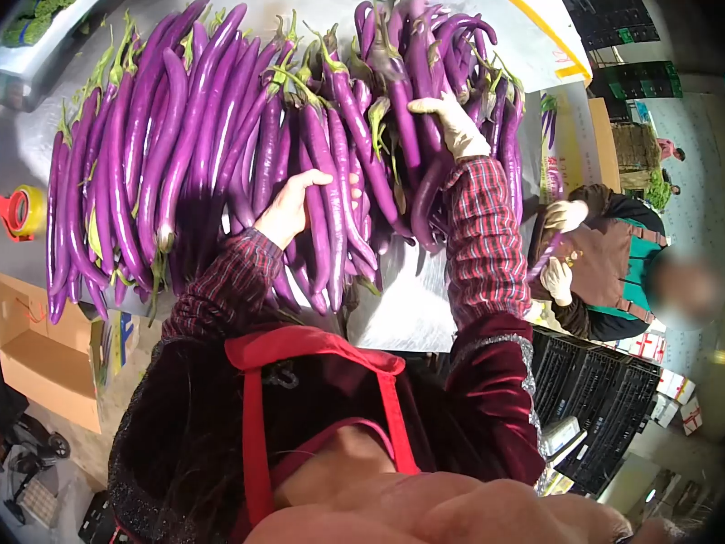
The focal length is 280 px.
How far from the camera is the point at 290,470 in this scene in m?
0.157

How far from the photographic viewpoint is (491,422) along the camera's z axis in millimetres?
205

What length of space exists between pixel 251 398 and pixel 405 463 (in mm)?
135

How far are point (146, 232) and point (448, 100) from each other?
0.500m

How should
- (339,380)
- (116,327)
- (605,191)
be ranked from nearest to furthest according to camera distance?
(339,380)
(605,191)
(116,327)

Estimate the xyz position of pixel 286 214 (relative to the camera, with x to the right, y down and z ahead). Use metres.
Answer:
(-0.110, -0.084, 0.388)

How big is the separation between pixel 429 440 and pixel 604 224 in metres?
0.856

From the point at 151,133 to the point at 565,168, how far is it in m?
1.398

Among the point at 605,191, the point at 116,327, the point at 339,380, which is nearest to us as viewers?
the point at 339,380

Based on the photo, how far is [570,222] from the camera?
0.589 m

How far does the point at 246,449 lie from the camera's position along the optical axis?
0.157m

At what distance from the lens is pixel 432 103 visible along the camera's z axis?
0.352 m

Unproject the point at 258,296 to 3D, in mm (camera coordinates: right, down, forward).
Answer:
(-148, 35, 378)

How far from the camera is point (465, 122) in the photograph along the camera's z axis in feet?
1.164

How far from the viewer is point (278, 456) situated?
163mm

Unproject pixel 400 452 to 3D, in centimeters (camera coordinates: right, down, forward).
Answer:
(3.1, 14.3, 18.6)

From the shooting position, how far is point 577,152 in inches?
33.21

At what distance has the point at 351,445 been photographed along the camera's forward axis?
18.9 cm

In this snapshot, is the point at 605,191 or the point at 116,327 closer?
the point at 605,191

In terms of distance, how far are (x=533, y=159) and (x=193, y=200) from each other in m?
1.057

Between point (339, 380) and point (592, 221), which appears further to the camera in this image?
point (592, 221)

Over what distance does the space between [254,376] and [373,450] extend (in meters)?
0.123
